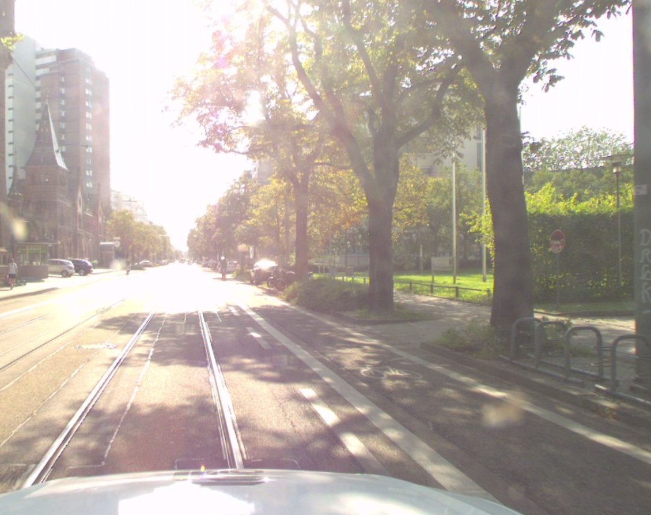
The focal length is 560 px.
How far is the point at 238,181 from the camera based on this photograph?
178ft

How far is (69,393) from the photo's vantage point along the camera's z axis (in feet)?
20.1

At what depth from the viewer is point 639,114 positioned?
7710mm

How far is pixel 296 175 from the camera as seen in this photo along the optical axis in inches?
1082

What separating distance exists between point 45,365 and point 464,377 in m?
5.89

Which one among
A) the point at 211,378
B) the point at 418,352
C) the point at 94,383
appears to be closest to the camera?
the point at 94,383

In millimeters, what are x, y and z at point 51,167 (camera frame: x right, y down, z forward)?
(-30727, -9922, 57502)

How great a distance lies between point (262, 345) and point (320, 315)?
710 cm

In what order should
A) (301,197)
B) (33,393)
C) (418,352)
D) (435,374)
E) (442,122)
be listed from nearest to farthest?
(33,393)
(435,374)
(418,352)
(442,122)
(301,197)

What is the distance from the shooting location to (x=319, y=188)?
25.0 metres

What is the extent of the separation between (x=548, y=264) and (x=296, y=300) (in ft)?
28.3

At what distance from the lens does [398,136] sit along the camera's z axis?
671 inches

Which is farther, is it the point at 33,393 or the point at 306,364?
the point at 306,364

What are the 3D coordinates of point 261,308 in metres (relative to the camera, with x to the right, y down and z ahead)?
(-2.26, 1.67, 18.49)

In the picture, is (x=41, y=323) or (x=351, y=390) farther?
(x=41, y=323)

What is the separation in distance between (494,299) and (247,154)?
53.4 ft

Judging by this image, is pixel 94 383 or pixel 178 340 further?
pixel 178 340

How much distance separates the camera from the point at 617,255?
19731mm

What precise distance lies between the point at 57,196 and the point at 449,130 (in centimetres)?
5381

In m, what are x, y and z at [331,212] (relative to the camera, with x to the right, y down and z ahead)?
(0.00, -1.90, 24.49)

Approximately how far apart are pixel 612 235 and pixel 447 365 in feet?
42.1

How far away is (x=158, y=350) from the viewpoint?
9194 millimetres

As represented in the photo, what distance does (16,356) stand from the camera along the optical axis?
836 cm
